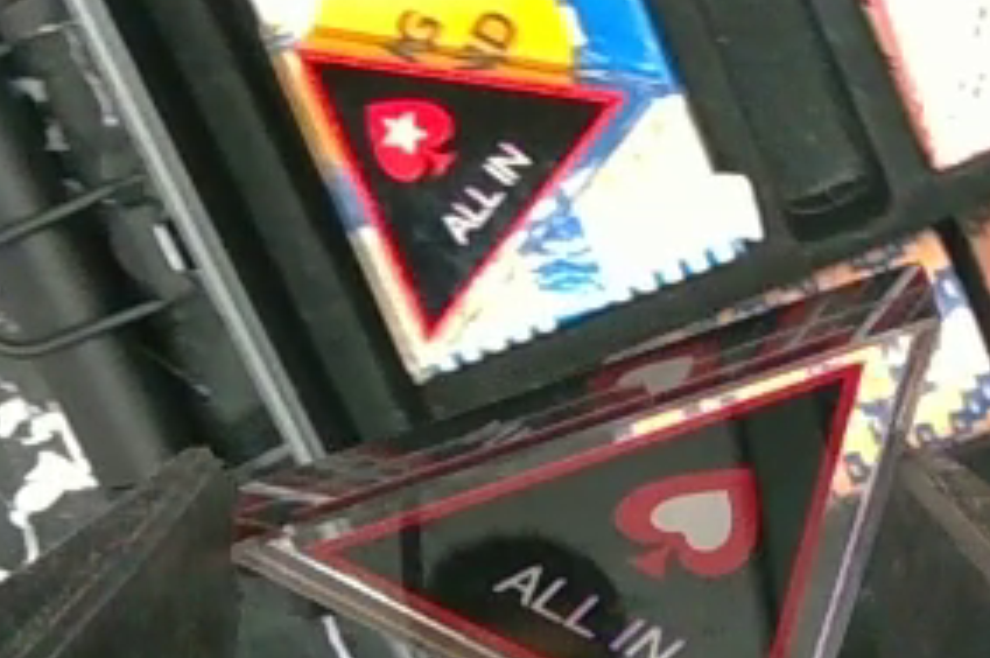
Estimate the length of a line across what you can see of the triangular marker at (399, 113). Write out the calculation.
Actual size ≈ 4.7 cm
Edges: (321, 49), (527, 218)
Size in the image = √((527 − 321)² + (218 − 49)²) = 266 px
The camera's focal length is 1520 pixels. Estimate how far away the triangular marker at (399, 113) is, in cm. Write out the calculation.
Depth = focal length × actual size ÷ size in the image = 1520 × 4.7 ÷ 266 = 26.9 cm
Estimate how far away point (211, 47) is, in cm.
27.0
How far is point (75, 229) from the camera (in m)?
0.303
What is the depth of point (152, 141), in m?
0.264
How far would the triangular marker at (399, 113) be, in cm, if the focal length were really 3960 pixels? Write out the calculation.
Depth = focal length × actual size ÷ size in the image = 3960 × 4.7 ÷ 266 = 70.0 cm
